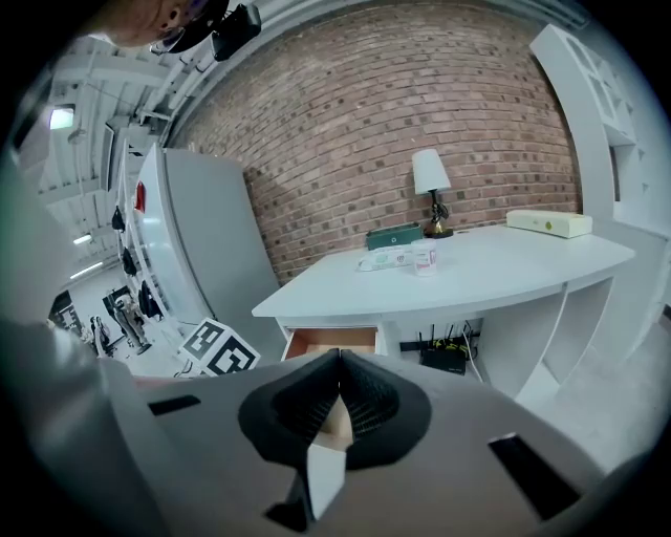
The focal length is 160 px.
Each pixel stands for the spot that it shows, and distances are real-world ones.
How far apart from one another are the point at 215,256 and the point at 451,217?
49.16 inches

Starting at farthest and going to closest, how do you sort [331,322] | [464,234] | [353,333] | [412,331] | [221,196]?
[412,331] → [221,196] → [464,234] → [353,333] → [331,322]

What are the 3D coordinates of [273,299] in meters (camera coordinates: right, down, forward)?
(-0.206, 0.106, 0.494)

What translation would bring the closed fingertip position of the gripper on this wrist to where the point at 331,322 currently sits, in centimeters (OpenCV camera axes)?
(-0.4, 9.6, 30.7)

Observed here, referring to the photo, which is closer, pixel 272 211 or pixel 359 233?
pixel 359 233

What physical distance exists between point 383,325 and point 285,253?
88.9 centimetres

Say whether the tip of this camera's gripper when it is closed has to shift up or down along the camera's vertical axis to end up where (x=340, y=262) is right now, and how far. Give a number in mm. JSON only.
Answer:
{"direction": "up", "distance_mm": 74}

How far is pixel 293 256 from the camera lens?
1085 mm

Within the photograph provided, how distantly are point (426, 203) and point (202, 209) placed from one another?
115.7 centimetres

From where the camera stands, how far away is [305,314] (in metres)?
0.364

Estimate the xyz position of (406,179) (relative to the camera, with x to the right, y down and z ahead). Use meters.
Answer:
(0.369, -0.459, 0.728)

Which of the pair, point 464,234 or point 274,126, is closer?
point 464,234

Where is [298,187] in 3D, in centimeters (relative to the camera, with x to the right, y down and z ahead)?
(-23.3, -49.7, 90.6)

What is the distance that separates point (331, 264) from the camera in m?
0.728

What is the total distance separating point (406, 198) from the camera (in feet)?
2.497

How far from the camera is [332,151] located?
0.779 meters

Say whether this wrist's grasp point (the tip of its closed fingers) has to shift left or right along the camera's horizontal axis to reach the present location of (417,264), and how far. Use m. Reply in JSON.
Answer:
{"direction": "right", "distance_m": 0.201}

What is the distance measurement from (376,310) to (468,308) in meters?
0.174

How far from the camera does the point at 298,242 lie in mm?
1036

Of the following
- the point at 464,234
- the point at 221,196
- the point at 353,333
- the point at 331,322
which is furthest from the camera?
the point at 221,196

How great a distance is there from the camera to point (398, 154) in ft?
2.277

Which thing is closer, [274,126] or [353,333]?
[353,333]

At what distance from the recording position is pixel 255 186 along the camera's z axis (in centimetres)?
98.3

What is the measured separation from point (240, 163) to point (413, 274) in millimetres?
1248

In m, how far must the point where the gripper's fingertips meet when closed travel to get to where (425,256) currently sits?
0.317

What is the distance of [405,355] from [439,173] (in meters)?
1.116

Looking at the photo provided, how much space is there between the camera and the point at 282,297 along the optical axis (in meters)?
0.493
